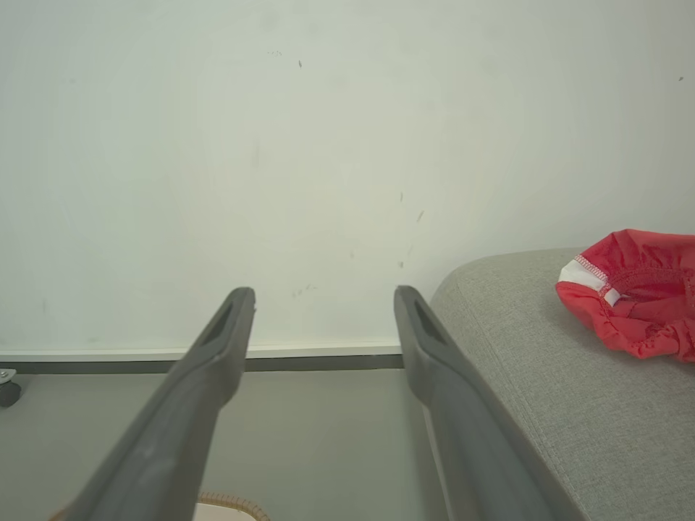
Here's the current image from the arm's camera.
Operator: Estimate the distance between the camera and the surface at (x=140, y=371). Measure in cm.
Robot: 77.5
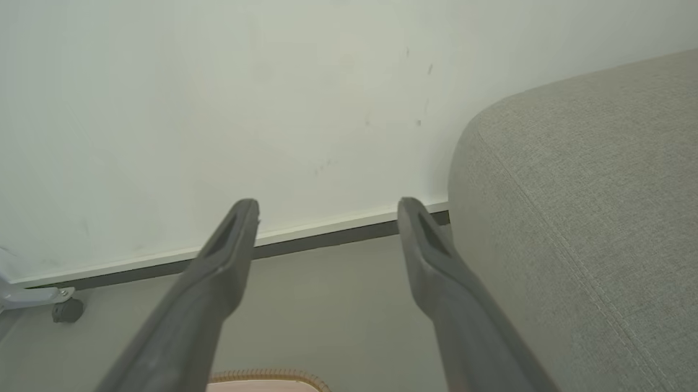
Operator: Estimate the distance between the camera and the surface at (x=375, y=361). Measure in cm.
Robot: 56.9
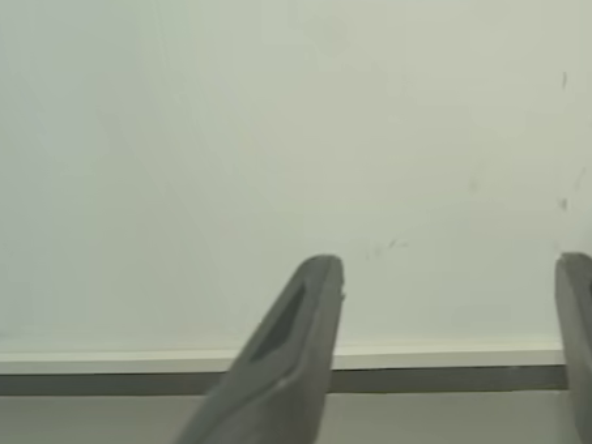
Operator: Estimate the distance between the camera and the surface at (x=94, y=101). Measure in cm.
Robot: 66.9
